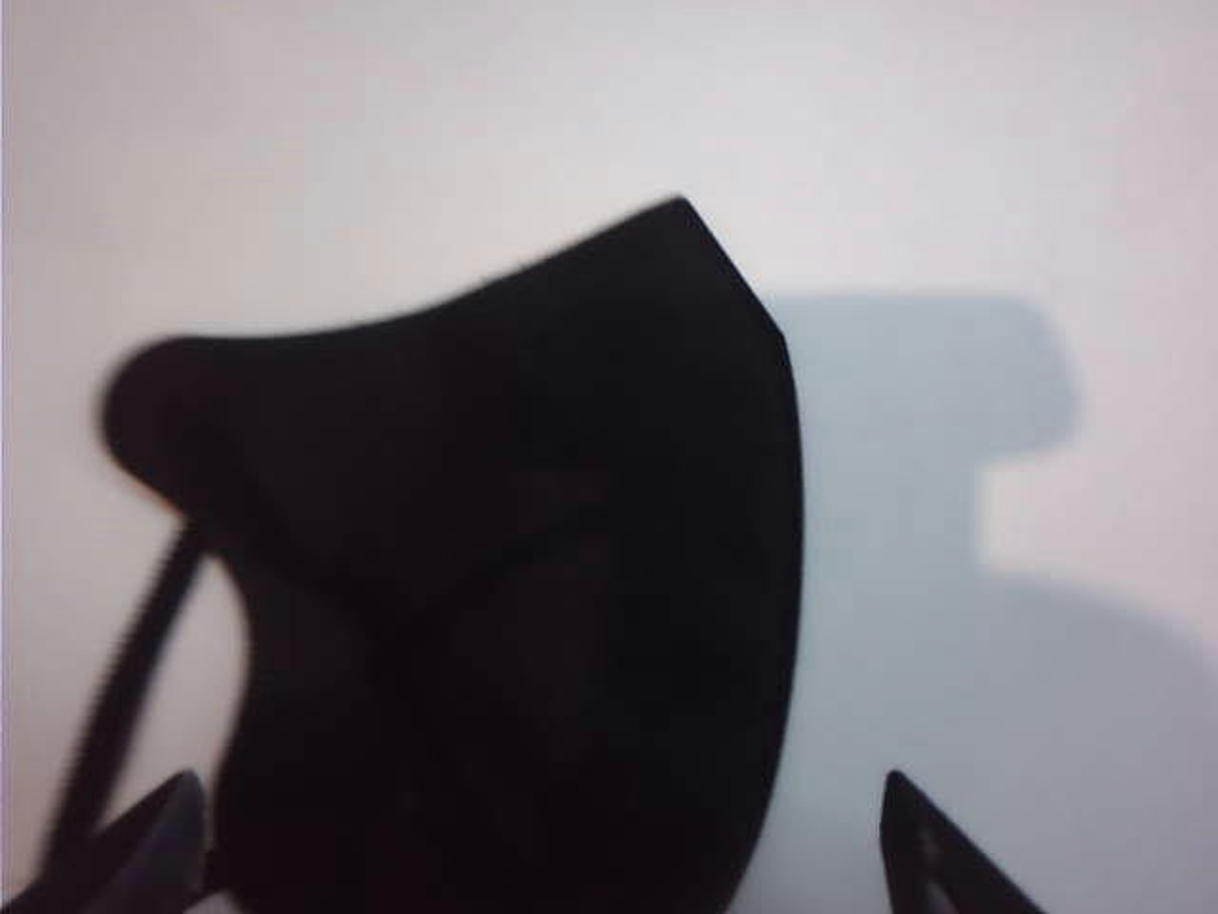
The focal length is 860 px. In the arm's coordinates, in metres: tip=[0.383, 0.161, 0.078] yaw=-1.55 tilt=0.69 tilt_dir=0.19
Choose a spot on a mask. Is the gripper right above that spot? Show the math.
Mask: at (533, 610)
Where the gripper would land: (596, 729)
Error right in the image ≈ -0.011 m
Error up in the image ≈ 0.018 m
Image right, in the arm's axes = (cos(yaw), sin(yaw)) = (cos(-1.55), sin(-1.55)) = (0.021, -1.000)
Image up, in the arm's axes = (-sin(yaw), cos(yaw)) = (1.000, 0.021)
Move = error right × image right + error up × image up = -0.011 × (0.021, -1.000) + 0.018 × (1.000, 0.021) = (0.018, 0.011) m
Goal = tip + move = (0.383, 0.161) + (0.018, 0.011) = (0.401, 0.172) m
Length of the move = √(0.018² + 0.011²) = 0.021 m
Lined up (within 0.02 m)? 0.021 ≥ 0.02, so no
